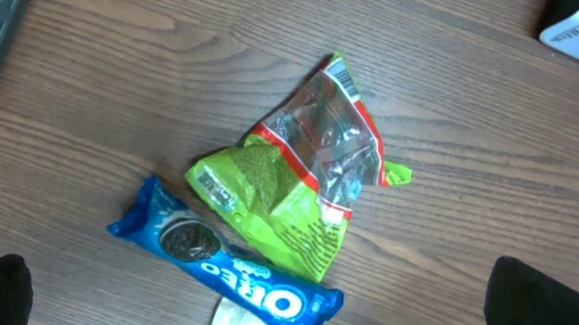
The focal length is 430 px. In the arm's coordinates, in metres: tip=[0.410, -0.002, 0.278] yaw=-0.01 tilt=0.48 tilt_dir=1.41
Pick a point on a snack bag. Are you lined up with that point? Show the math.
Snack bag: at (281, 184)
Where the gripper would land: (225, 176)
Offset right in the picture ≈ 0.045 m
Offset up in the picture ≈ -0.007 m
Picture right, in the arm's axes = (cos(yaw), sin(yaw)) = (cos(-0.01), sin(-0.01)) = (1.000, -0.010)
Picture up, in the arm's axes = (-sin(yaw), cos(yaw)) = (0.010, 1.000)
Move = offset right × picture right + offset up × picture up = 0.045 × (1.000, -0.010) + (-0.007) × (0.010, 1.000) = (0.045, -0.007) m
New position = tip + move = (0.410, -0.002) + (0.045, -0.007) = (0.455, -0.009) m
Distance to move = √(0.045² + (-0.007)²) = 0.046 m
Lined up (within 0.02 m)? 0.046 ≥ 0.02, so no
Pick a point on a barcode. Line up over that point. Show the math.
Barcode: at (337, 71)
Where the gripper would land: (225, 176)
Offset right in the picture ≈ 0.090 m
Offset up in the picture ≈ 0.085 m
Picture right, in the arm's axes = (cos(yaw), sin(yaw)) = (cos(-0.01), sin(-0.01)) = (1.000, -0.010)
Picture up, in the arm's axes = (-sin(yaw), cos(yaw)) = (0.010, 1.000)
Move = offset right × picture right + offset up × picture up = 0.090 × (1.000, -0.010) + 0.085 × (0.010, 1.000) = (0.091, 0.084) m
New position = tip + move = (0.410, -0.002) + (0.091, 0.084) = (0.501, 0.082) m
Distance to move = √(0.091² + 0.084²) = 0.124 m
Lined up to begin with (within 0.02 m)? 0.124 ≥ 0.02, so no
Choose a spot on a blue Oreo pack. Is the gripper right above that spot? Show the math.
Blue Oreo pack: at (293, 304)
Where the gripper would land: (225, 176)
Offset right in the picture ≈ 0.055 m
Offset up in the picture ≈ -0.101 m
Picture right, in the arm's axes = (cos(yaw), sin(yaw)) = (cos(-0.01), sin(-0.01)) = (1.000, -0.010)
Picture up, in the arm's axes = (-sin(yaw), cos(yaw)) = (0.010, 1.000)
Move = offset right × picture right + offset up × picture up = 0.055 × (1.000, -0.010) + (-0.101) × (0.010, 1.000) = (0.054, -0.102) m
New position = tip + move = (0.410, -0.002) + (0.054, -0.102) = (0.464, -0.104) m
Distance to move = √(0.054² + (-0.102)²) = 0.115 m
Lined up (within 0.02 m)? 0.115 ≥ 0.02, so no
